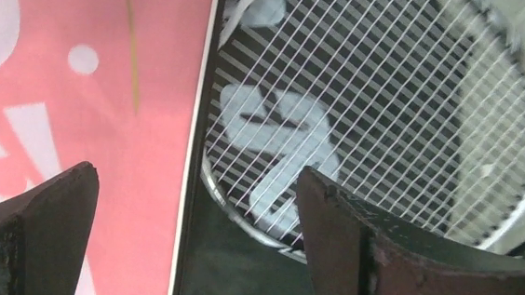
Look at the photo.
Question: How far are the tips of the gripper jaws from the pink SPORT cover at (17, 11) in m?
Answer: 0.131

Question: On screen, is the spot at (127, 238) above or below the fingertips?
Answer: below

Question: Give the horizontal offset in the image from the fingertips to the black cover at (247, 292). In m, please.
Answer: right by 0.030

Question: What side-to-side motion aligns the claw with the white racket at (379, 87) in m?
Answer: right by 0.113

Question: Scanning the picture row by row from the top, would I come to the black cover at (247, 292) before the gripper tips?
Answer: no

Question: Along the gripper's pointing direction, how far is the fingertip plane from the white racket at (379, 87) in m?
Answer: 0.102

